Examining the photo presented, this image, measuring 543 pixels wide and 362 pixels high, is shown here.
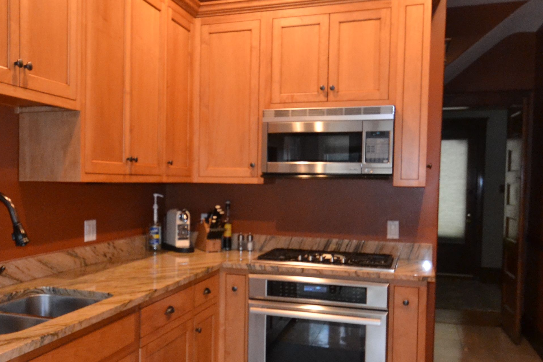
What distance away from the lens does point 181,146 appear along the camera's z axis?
3353mm

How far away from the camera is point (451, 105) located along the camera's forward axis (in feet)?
19.3

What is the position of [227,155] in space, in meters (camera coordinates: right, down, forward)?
(-0.31, -0.16, 3.51)

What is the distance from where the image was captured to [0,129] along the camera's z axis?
2.20 meters

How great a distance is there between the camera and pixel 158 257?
10.7 ft

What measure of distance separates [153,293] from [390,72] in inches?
75.7

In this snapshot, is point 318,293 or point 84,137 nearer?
point 84,137

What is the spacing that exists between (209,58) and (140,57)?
76cm

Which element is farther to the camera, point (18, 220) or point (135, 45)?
point (135, 45)

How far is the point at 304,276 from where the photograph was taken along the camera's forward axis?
9.97ft

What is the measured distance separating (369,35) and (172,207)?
68.6 inches

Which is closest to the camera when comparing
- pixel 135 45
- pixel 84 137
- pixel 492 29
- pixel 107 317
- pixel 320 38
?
pixel 107 317

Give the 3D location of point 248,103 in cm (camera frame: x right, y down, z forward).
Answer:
(-17, -49, 349)

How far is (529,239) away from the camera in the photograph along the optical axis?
17.5 feet

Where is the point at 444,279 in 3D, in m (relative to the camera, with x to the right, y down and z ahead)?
(2.37, 1.41, 8.18)

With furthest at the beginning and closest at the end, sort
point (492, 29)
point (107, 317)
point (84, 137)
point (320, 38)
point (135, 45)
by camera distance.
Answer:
1. point (492, 29)
2. point (320, 38)
3. point (135, 45)
4. point (84, 137)
5. point (107, 317)

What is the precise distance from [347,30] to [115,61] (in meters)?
1.46

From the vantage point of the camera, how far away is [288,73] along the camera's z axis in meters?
3.44

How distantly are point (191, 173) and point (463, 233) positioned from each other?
583 cm

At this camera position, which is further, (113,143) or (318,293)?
(318,293)

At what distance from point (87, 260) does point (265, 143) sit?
1307 mm

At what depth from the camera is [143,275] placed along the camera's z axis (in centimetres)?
260

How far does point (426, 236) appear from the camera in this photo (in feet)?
11.7
